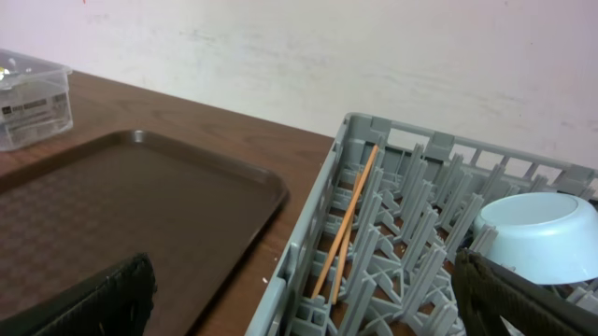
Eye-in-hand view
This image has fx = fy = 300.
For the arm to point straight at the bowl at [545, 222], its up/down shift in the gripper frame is 8.7 centimeters down.
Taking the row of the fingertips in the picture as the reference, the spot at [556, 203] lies above it.
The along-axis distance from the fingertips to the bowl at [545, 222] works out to 15.5 centimeters.
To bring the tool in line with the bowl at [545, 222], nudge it right.
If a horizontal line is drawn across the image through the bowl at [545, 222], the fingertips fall below it.
